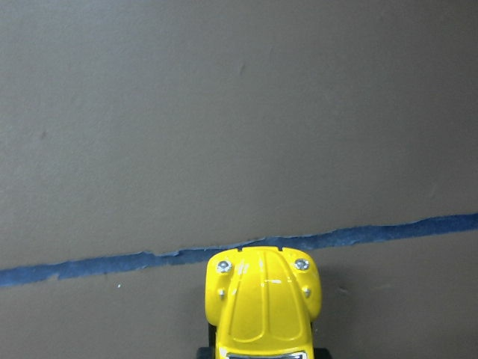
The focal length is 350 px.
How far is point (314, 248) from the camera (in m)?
0.195
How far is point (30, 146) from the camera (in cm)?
20.5
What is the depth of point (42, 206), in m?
0.200
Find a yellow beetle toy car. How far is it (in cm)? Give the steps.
Pixel: (262, 307)
Opposite edges: (205, 302), (320, 302)
Span in the image = 320 − 205 = 115 px
True span ≈ 4.8 cm
Depth = focal length × true span ÷ span in the image = 350 × 4.8 ÷ 115 = 14.6 cm
